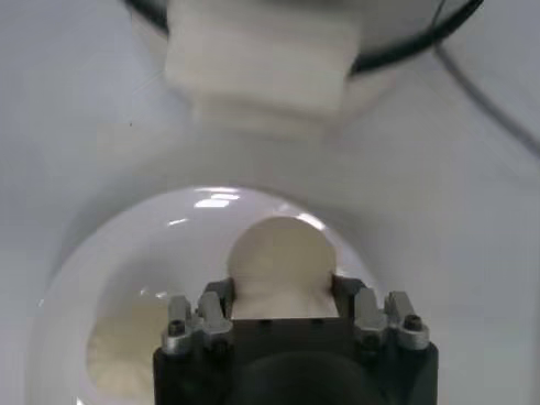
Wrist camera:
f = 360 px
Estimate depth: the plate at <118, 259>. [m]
0.315 m
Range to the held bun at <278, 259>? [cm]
23.4 cm
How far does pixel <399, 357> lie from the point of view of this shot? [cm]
13.8 cm
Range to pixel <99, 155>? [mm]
344 mm
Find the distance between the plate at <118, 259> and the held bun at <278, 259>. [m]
0.160 m
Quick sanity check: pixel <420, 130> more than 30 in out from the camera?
nope
